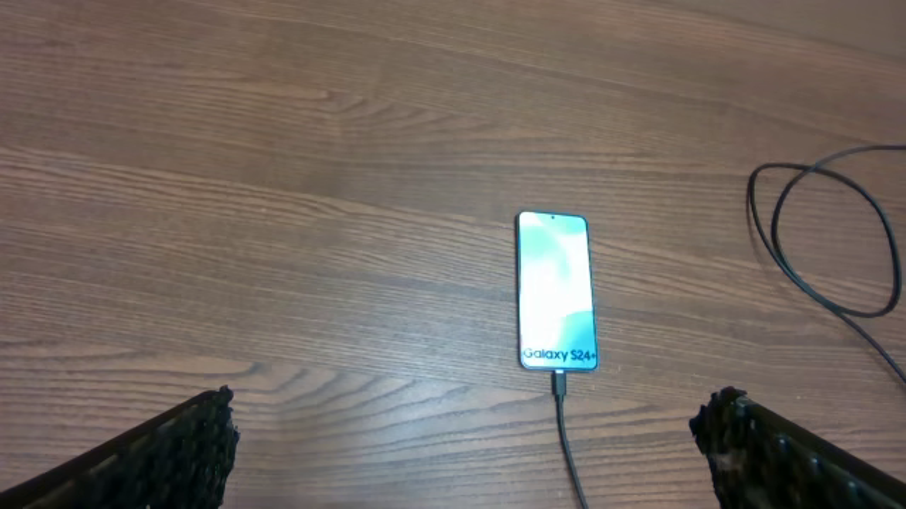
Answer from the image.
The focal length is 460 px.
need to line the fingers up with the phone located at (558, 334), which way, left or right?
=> right
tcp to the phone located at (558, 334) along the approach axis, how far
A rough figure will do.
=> 0.29 m
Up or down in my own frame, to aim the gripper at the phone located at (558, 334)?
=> down
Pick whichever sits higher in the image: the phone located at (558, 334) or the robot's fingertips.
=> the phone located at (558, 334)
